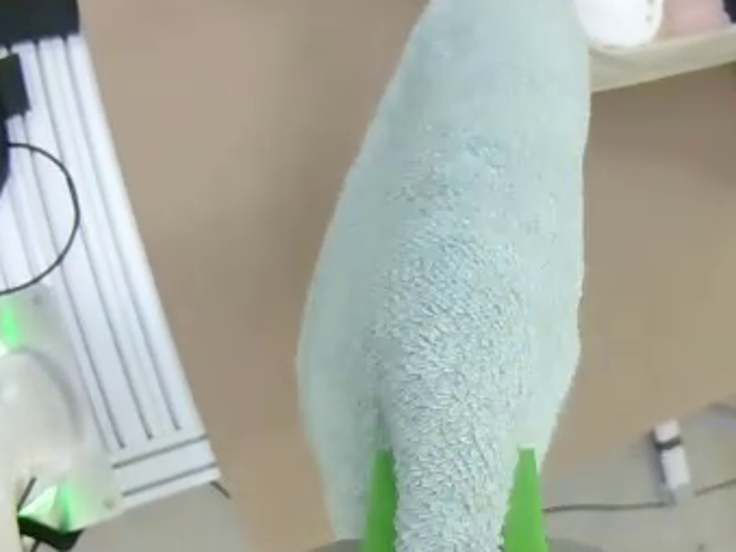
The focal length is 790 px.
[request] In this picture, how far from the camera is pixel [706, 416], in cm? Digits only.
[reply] 145
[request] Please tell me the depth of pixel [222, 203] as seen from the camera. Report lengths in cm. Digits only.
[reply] 63
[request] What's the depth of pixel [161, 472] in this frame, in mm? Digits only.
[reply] 758
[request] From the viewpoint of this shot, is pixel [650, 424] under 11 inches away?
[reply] No
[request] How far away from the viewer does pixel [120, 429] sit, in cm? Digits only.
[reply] 75
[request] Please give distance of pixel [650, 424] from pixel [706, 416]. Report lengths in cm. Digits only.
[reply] 87
